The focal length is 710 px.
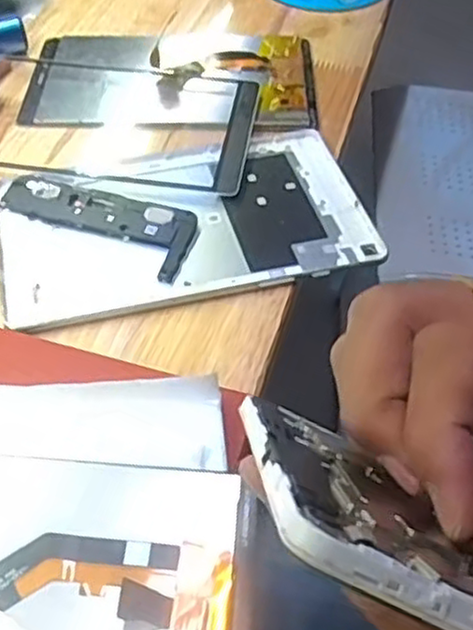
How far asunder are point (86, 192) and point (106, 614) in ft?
0.815

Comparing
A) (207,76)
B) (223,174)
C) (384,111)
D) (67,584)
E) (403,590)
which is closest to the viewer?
(403,590)

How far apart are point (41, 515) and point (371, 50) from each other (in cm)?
42.6

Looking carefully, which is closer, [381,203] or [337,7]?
[337,7]

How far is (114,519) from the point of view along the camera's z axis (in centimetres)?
27.4

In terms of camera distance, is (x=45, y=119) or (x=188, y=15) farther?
(x=188, y=15)

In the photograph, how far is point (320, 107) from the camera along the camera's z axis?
0.485 metres

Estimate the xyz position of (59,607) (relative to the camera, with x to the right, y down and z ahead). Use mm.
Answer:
(-64, 105, 251)

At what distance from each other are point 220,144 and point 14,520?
274mm

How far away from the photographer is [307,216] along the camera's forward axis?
41.6 centimetres

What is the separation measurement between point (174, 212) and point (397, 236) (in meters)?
0.442

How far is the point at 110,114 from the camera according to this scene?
466 millimetres

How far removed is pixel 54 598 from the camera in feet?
0.827

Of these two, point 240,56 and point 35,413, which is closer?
point 35,413

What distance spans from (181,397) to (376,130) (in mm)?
672

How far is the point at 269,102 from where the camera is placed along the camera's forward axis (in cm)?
48.0

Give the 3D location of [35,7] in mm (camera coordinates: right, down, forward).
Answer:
(-161, -245, 558)

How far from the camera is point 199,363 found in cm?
34.7

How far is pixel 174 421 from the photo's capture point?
30.2 centimetres

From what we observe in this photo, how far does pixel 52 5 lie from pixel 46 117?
15.4 cm

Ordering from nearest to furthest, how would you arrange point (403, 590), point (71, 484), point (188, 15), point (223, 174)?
point (403, 590)
point (71, 484)
point (223, 174)
point (188, 15)

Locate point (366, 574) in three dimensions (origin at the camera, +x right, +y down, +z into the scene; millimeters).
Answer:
(23, 46, 126)

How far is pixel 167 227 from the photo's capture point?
403mm
